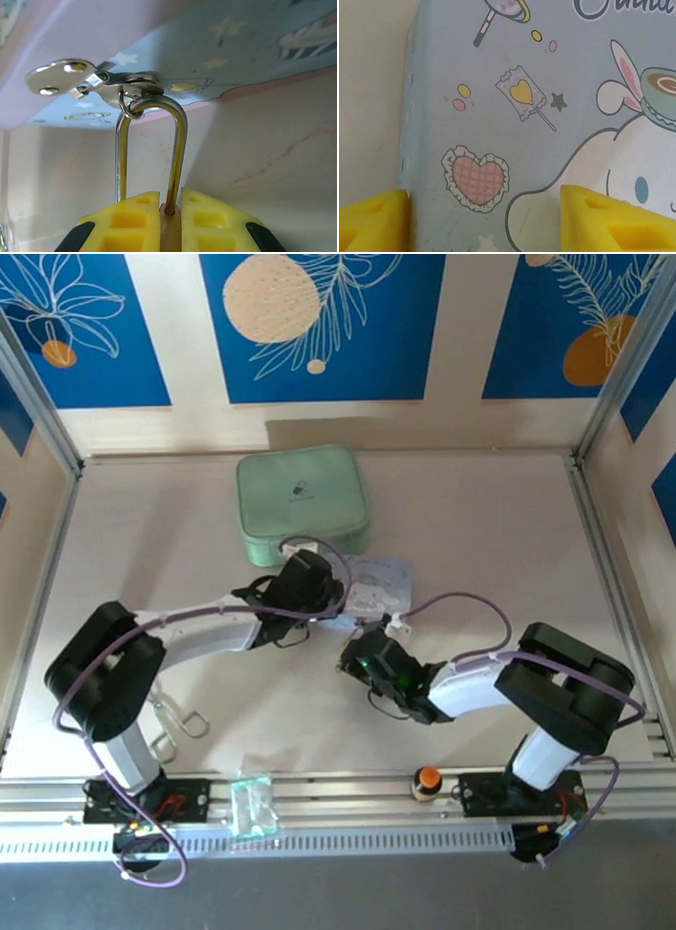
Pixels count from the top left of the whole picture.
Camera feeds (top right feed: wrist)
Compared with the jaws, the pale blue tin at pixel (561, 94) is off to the right.
